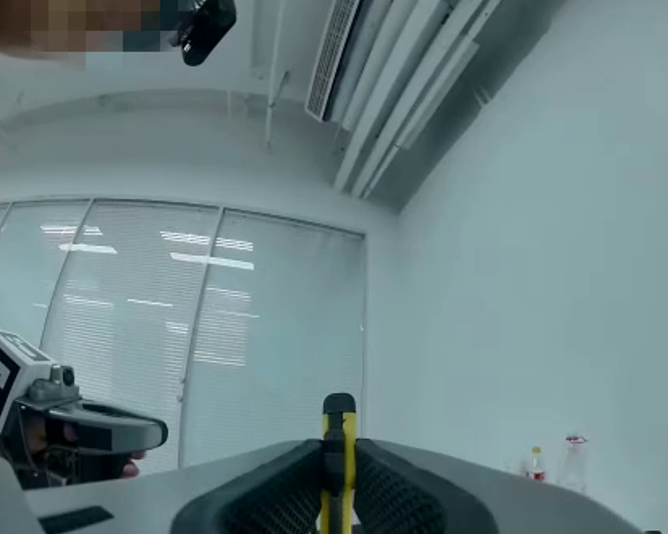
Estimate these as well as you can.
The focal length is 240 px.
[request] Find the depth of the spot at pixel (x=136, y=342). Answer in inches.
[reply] 47.4 in
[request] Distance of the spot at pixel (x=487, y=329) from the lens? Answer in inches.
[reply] 36.7 in
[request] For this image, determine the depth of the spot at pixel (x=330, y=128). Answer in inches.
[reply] 96.6 in
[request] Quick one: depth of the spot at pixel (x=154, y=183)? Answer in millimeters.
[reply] 1695 mm
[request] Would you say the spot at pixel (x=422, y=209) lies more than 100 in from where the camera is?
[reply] no
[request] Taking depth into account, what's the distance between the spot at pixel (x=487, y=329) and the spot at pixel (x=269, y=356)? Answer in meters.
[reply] 1.189 m
